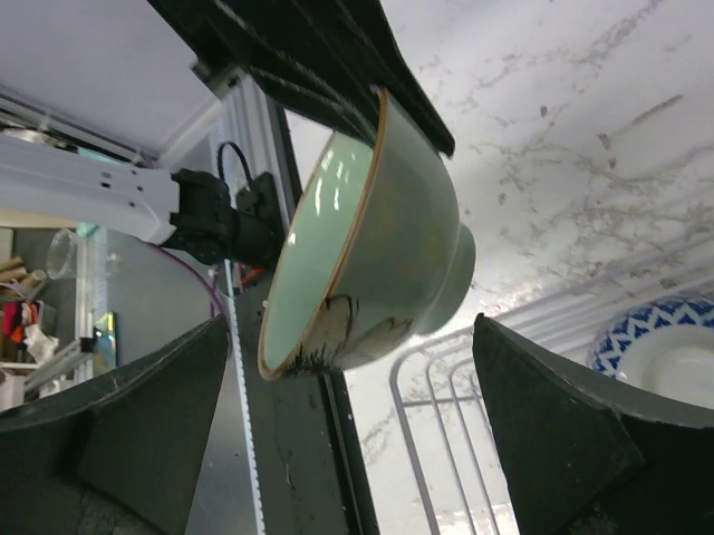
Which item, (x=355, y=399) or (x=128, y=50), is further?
(x=128, y=50)

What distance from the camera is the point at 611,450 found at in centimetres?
7.0

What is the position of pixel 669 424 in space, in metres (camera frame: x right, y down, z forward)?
(0.045, 0.022, 0.061)

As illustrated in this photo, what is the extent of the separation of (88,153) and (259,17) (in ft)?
2.452

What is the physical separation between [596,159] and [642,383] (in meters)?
0.195

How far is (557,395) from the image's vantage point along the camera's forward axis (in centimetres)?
8.9

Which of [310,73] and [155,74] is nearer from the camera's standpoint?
[310,73]

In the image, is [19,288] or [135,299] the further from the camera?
[19,288]

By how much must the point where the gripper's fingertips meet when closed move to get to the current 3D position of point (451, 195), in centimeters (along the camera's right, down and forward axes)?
(3.6, -4.6, 0.5)

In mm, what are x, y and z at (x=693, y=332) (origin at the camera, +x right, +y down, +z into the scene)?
(185, 35, 236)

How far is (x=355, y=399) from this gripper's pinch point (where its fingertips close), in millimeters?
319

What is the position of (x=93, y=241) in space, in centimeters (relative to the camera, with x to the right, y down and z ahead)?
(-54.4, -5.7, 90.0)

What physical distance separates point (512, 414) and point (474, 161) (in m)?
0.345

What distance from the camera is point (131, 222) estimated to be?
1.370 ft

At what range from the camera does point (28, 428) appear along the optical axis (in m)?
0.062

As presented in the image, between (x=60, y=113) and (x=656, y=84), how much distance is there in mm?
792

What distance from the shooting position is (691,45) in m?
0.330

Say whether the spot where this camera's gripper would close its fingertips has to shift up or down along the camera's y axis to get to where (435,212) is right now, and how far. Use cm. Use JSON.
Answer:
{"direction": "up", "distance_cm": 3.9}

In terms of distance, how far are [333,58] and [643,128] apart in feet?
1.013

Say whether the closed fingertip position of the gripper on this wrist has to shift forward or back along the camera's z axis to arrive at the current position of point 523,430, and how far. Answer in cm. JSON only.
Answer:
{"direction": "back", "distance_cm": 4.3}

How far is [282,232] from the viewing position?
1.812 feet

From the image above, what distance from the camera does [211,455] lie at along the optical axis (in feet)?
1.829

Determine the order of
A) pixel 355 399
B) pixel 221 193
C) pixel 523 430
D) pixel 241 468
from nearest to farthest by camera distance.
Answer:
pixel 523 430
pixel 355 399
pixel 221 193
pixel 241 468

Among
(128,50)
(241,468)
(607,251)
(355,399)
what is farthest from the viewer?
(128,50)

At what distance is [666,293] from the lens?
30.8cm

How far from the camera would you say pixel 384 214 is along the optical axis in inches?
4.94

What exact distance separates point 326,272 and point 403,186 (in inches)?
3.65
